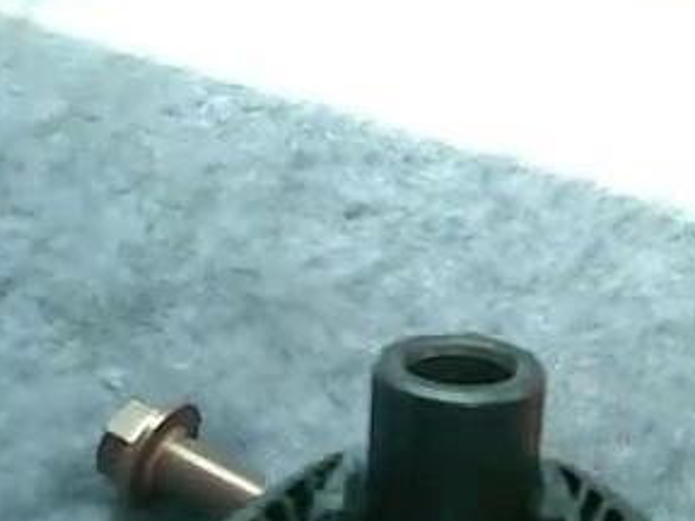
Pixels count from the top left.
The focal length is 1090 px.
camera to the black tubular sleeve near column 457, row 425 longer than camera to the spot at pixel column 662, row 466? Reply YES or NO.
NO
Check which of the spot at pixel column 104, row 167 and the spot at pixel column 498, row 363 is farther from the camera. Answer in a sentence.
The spot at pixel column 104, row 167, it's more distant.
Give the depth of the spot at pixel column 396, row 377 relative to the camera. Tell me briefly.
11.0 cm or so.
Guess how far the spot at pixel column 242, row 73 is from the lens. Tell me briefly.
Estimated at 26.4 cm.
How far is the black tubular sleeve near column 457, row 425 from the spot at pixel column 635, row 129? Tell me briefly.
About 15.3 cm apart.
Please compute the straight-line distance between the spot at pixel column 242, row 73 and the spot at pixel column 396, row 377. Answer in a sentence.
They're about 16.7 cm apart.
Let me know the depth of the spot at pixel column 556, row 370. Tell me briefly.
Approximately 20.6 cm.
